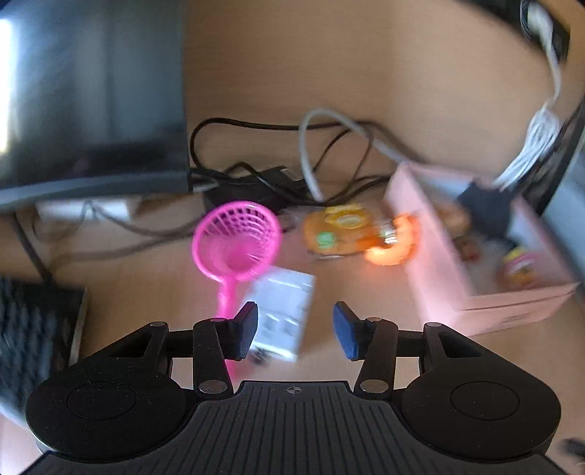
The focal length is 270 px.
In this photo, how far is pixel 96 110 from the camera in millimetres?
144

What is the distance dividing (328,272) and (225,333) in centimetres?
17.8

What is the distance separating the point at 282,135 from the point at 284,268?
0.163m

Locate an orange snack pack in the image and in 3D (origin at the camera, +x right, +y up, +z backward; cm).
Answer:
[340, 230], at (4.6, 1.2, -26.4)

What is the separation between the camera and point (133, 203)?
0.298 metres

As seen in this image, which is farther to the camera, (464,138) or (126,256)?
(464,138)

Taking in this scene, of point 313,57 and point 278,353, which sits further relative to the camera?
point 313,57

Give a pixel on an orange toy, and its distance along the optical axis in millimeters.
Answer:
(392,248), 252 millimeters

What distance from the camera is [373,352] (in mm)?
79

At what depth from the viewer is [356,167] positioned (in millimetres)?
354

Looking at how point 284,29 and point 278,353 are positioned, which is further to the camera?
point 284,29

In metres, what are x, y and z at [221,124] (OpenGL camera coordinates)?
(-0.086, 0.143, -0.300)

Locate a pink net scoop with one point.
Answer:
(238, 238)

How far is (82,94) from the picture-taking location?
13.3cm

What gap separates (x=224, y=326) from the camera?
0.103 metres

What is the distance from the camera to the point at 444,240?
20.8cm

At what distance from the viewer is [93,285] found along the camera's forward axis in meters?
0.227

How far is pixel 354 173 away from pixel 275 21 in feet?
0.727

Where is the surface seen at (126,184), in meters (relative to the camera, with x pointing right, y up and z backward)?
(-0.131, 0.046, -0.184)

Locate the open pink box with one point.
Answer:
(475,292)

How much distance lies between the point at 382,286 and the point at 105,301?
274 mm

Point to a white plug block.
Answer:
(541, 23)
